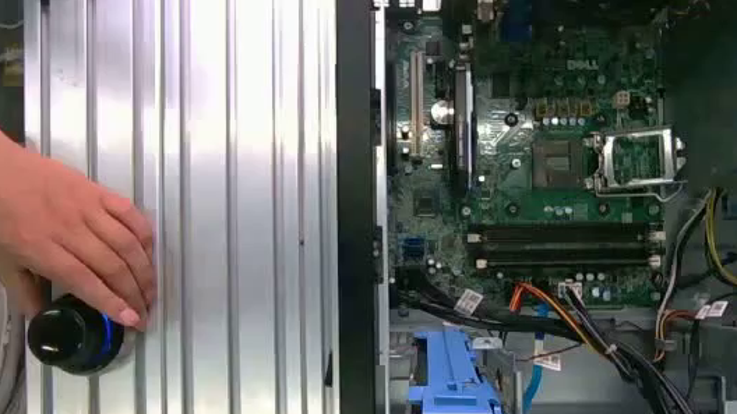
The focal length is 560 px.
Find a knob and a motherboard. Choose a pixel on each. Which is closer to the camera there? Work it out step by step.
Knob: at (76, 335), depth ≈ 41.6 cm
Motherboard: at (560, 167), depth ≈ 45.7 cm
Depths: 41.6 < 45.7
Closer: knob
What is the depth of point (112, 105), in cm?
47.2
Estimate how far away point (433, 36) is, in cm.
45.8
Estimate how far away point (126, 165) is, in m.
0.471
